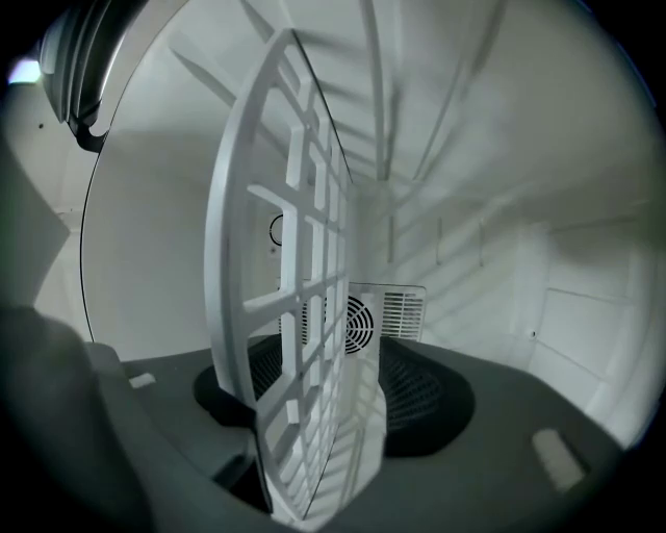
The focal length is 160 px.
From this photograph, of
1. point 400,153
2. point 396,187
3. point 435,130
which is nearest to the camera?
point 435,130

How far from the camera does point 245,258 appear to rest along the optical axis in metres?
0.21

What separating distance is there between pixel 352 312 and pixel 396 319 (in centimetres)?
5.7

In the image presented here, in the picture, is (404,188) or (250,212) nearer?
(404,188)

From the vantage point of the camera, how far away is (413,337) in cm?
18.0

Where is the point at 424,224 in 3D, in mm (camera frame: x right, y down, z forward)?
(110, -47, 169)

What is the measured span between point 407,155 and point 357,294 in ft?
0.52

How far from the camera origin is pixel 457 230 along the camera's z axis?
0.16 m

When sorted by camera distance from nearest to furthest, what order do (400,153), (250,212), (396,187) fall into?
(400,153)
(396,187)
(250,212)

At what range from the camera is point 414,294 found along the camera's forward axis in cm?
17.8

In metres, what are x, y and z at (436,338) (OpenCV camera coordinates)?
(0.137, 0.099, 0.173)

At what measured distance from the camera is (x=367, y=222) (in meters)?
0.18

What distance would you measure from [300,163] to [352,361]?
230 mm

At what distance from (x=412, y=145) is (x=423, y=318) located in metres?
0.19

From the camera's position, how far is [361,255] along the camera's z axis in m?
0.19

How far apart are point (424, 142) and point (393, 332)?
206mm

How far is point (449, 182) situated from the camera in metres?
0.15

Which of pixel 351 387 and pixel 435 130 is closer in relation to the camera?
pixel 435 130

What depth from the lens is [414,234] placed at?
173mm

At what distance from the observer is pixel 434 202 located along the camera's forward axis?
163mm

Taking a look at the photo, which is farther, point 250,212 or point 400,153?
point 250,212

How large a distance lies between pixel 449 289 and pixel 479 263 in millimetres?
52

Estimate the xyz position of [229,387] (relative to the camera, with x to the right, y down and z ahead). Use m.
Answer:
(-0.028, 0.034, 0.031)
